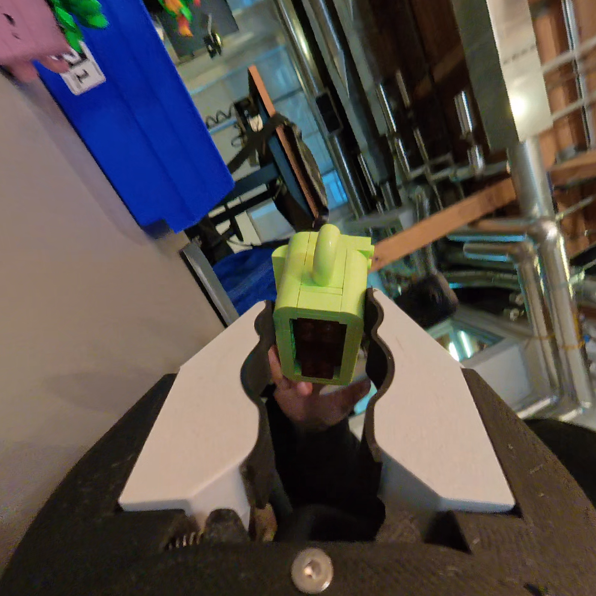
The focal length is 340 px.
camera to the blue bin at 138,102 distance pls Answer: 32.6 centimetres
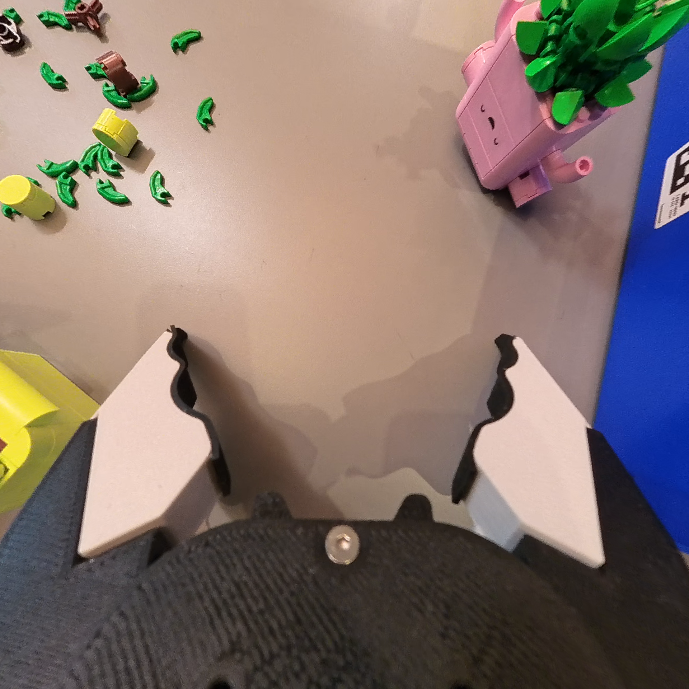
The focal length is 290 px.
camera to the worktop at 317,223 distance pls Answer: 15.2 centimetres
